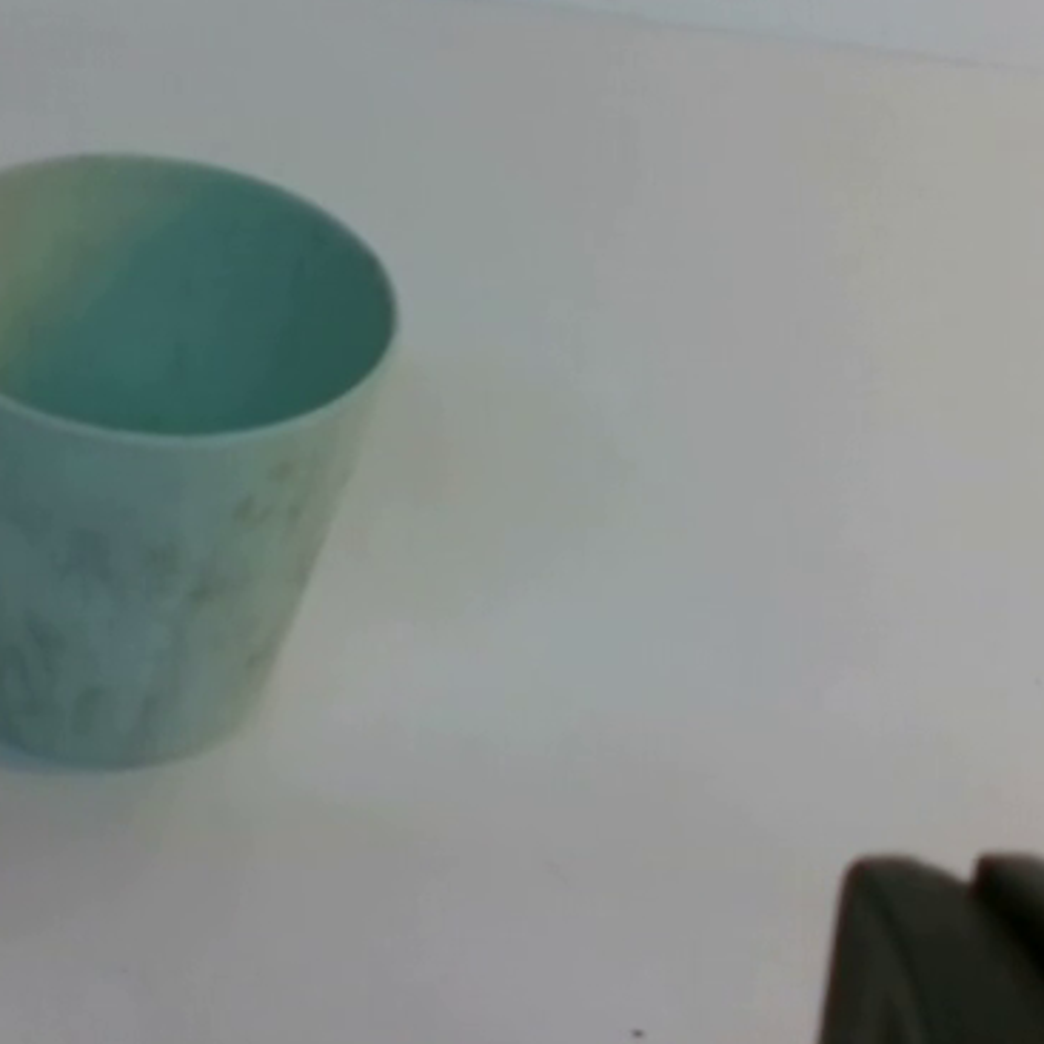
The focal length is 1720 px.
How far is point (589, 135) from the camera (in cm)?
52.4
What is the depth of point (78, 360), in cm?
31.9
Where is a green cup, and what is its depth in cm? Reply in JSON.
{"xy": [146, 338], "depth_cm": 31.9}
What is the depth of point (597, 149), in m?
0.52
